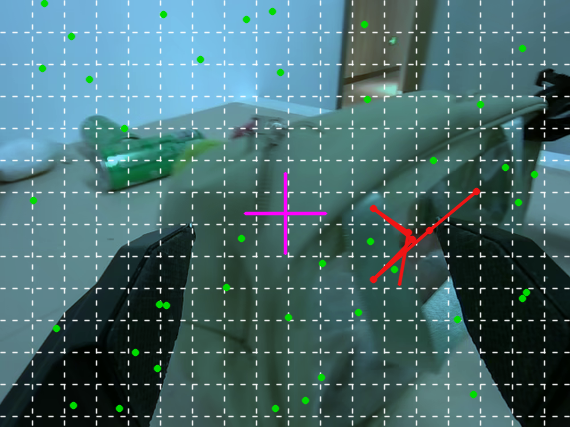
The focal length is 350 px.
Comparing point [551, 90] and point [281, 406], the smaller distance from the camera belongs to point [281, 406].
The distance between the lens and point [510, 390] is seven centimetres.
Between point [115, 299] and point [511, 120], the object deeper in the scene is point [511, 120].
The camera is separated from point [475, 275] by eight centimetres.
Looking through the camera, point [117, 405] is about six centimetres away.
